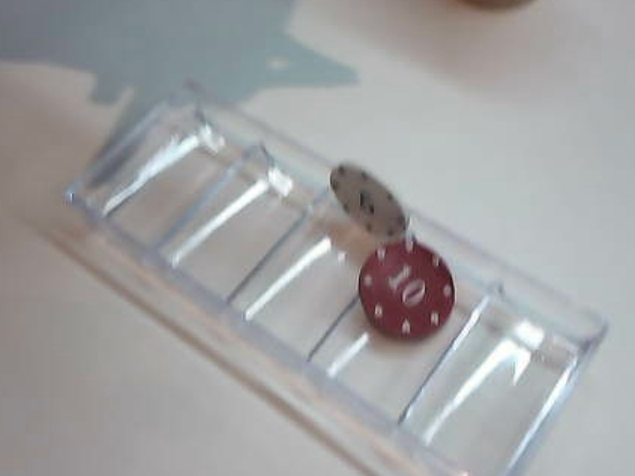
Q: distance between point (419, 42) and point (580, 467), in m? 0.215 metres
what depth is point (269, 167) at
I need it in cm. 31.6 centimetres
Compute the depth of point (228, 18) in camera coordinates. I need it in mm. 369 millimetres
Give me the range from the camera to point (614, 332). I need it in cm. 25.9 centimetres
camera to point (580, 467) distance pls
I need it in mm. 235 millimetres
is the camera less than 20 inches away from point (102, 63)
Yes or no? yes
